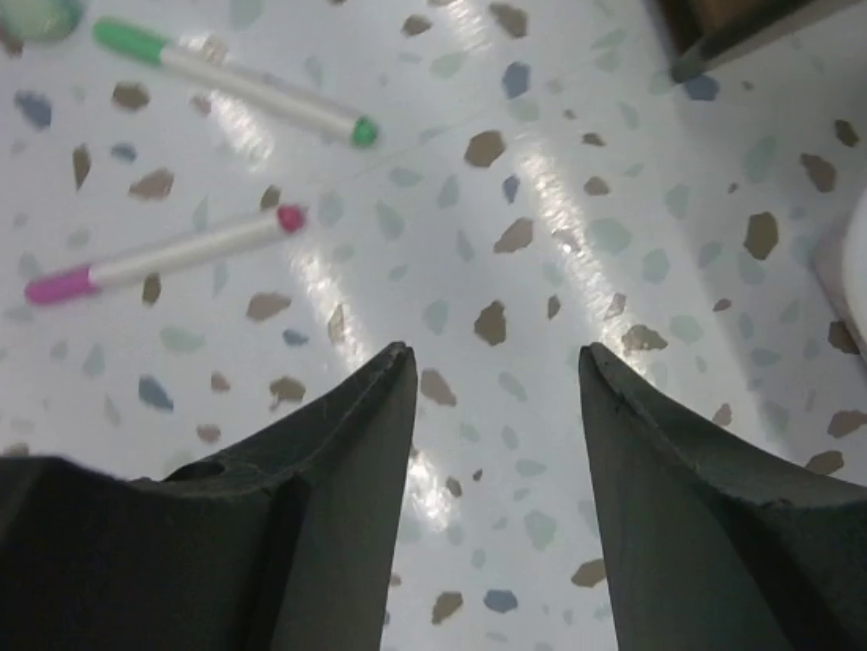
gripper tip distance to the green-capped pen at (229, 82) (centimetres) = 20
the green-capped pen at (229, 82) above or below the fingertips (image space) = above
